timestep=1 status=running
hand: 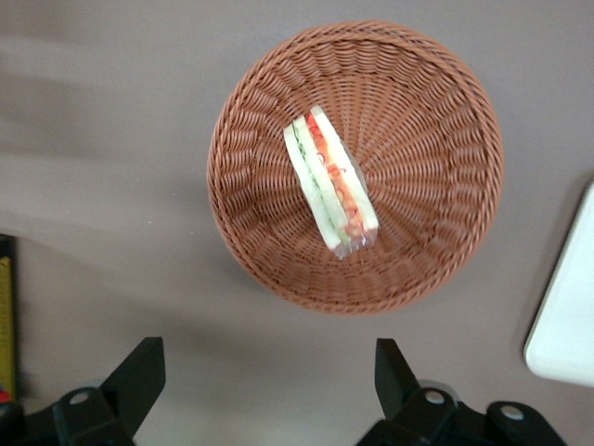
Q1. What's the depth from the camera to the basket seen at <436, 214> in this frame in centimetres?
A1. 40.6 cm.

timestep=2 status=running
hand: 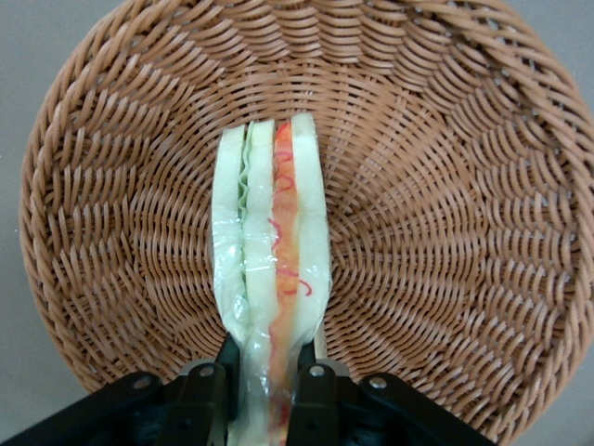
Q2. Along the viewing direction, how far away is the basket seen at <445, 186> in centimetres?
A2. 20.3 cm.

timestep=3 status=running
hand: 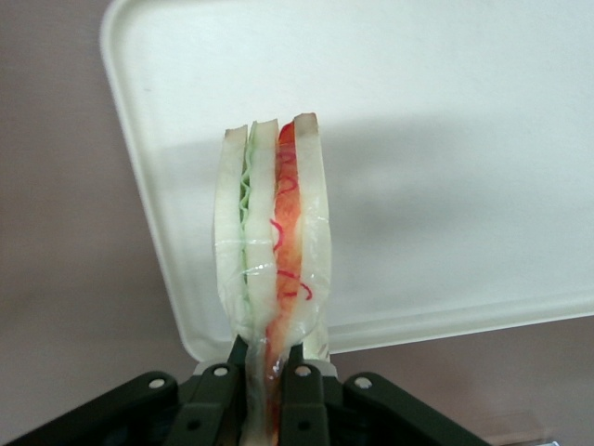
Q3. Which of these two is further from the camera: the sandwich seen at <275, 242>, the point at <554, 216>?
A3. The point at <554, 216>.

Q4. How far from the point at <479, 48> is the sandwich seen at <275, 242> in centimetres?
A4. 19.8 cm.

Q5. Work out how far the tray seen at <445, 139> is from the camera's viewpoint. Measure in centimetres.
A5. 24.8 cm.

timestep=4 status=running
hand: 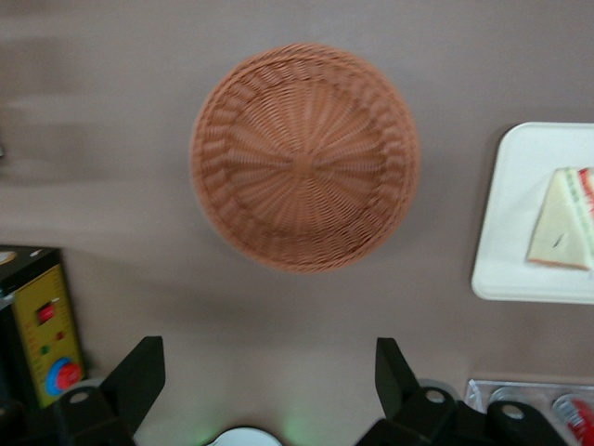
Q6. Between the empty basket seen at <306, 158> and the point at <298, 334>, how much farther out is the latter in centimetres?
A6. 11.4 cm.

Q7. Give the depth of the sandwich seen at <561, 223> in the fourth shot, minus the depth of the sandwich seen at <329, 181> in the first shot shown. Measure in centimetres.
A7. 20.0 cm.

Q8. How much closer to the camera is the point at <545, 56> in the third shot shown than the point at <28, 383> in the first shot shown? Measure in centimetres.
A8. 28.3 cm.

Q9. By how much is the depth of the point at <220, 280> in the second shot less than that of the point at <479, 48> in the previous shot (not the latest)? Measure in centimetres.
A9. 8.6 cm.

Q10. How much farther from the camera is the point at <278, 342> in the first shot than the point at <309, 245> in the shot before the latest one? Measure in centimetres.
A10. 34.5 cm.

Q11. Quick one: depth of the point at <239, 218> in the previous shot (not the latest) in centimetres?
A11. 13.3 cm.

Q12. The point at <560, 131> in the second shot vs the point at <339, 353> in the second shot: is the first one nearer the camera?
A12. Yes.

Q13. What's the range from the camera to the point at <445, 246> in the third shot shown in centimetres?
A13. 28.0 cm.

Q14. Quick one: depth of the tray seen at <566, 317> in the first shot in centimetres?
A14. 44.1 cm.

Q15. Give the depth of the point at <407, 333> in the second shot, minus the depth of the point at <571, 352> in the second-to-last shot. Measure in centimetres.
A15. -10.5 cm.

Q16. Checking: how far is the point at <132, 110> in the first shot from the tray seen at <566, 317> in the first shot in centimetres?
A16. 57.5 cm.

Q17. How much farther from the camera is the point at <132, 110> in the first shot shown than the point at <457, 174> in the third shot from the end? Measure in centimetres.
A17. 20.4 cm.

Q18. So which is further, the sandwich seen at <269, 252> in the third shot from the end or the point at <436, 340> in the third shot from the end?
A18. The point at <436, 340> in the third shot from the end.

